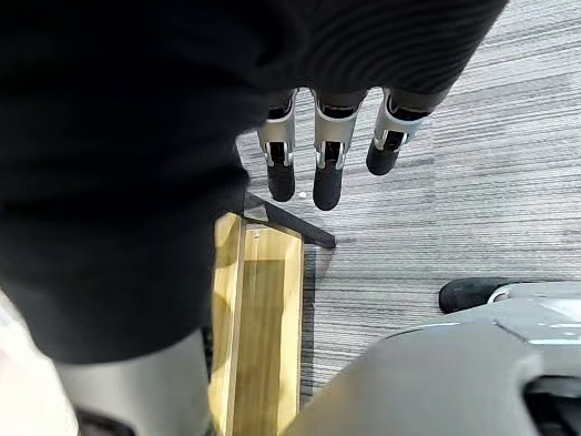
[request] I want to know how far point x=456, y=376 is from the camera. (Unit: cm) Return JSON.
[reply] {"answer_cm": 7.8}
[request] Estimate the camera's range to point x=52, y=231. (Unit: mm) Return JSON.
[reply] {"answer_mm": 44}
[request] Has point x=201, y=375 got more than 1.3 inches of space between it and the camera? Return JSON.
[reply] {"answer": true}
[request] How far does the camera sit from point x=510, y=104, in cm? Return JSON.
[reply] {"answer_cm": 50.4}
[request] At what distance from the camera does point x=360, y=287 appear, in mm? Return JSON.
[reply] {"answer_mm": 560}
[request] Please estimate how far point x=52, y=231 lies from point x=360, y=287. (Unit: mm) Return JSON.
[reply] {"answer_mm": 550}
